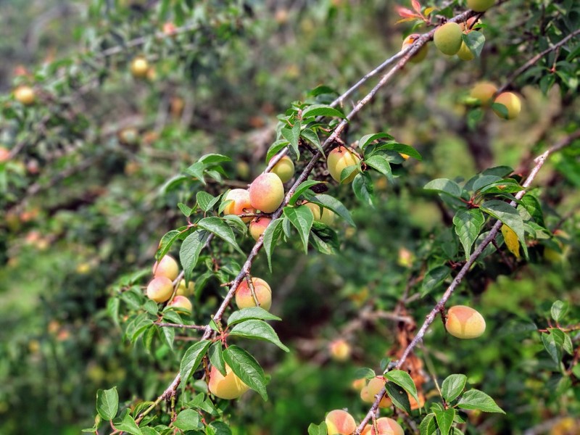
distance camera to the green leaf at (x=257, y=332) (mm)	534
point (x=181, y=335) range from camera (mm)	749
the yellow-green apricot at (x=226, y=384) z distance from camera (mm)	571
